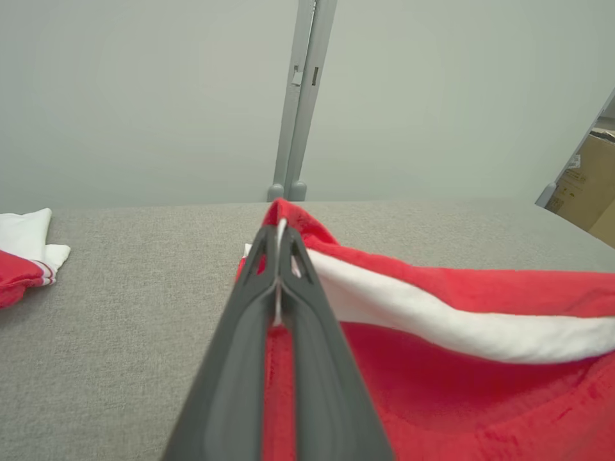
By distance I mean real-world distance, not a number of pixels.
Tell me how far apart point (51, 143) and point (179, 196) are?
243 mm

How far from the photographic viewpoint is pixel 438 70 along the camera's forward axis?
0.699 meters

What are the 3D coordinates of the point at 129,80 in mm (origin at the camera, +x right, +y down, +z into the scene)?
(-293, -248, 473)

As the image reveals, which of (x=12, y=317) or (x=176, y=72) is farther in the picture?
(x=176, y=72)

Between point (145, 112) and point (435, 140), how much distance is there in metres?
0.675

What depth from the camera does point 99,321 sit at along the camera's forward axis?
8.38 inches

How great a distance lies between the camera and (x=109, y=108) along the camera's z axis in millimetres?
484

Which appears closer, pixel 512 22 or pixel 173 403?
pixel 173 403

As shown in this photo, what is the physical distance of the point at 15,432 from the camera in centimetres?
15.0

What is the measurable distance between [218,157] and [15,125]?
34.4cm

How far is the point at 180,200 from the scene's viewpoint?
637mm

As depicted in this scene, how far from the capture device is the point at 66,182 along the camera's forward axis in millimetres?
522

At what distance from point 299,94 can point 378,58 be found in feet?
0.576

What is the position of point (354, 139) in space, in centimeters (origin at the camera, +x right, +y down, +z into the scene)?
(10.6, -20.8, 72.6)

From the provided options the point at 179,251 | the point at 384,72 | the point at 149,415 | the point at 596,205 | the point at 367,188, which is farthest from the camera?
the point at 596,205

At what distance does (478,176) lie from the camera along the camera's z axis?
95.9 cm

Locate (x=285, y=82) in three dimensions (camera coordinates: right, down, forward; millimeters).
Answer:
(-42, -282, 582)

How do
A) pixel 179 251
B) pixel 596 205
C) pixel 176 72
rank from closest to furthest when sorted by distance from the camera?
pixel 179 251
pixel 176 72
pixel 596 205

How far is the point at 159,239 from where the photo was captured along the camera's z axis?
302 mm

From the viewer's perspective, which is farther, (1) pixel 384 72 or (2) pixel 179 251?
(1) pixel 384 72

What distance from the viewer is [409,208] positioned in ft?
1.584

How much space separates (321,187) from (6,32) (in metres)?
0.639

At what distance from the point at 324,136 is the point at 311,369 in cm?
67.2
